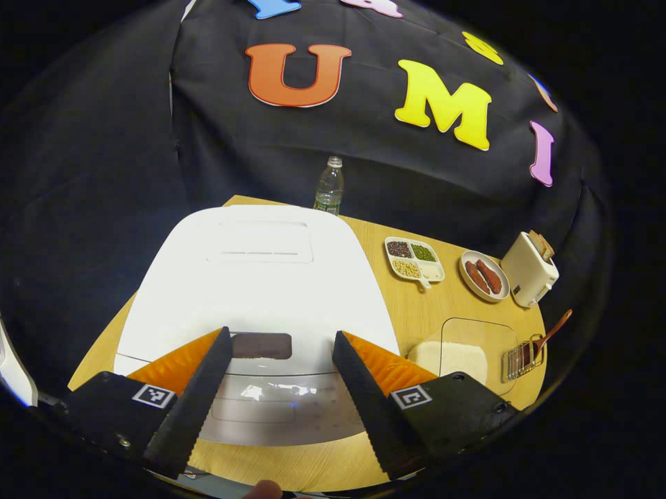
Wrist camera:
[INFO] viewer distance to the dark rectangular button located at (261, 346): 6 inches.
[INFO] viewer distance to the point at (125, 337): 4 inches.
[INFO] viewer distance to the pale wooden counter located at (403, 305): 16 inches.
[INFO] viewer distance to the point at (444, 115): 18 inches.
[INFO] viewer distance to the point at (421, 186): 24 inches.
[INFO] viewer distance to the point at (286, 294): 7 inches.
